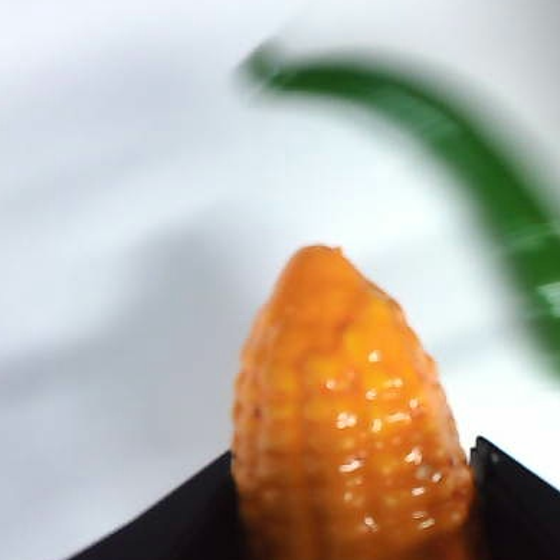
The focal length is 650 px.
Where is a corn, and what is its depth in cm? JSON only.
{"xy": [351, 474], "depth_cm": 9.5}
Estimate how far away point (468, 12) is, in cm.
23.1
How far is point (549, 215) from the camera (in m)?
0.216
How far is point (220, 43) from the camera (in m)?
0.216
